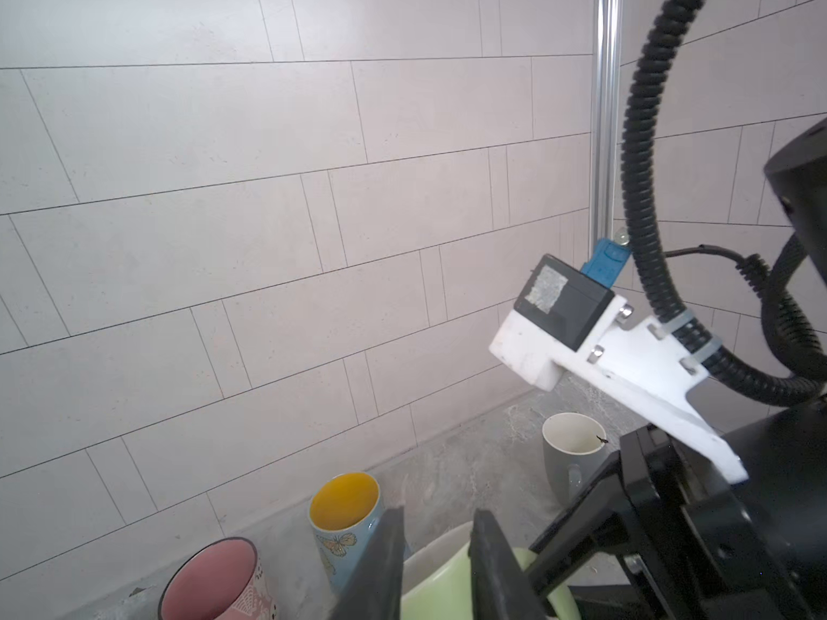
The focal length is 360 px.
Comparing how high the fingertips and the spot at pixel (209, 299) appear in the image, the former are lower.
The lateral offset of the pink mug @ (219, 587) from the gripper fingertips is 0.226 meters left.
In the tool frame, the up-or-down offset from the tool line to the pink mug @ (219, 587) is 0.327 meters down.
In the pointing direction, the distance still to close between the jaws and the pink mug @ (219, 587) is 0.166 meters.
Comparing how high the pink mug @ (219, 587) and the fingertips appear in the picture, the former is lower.
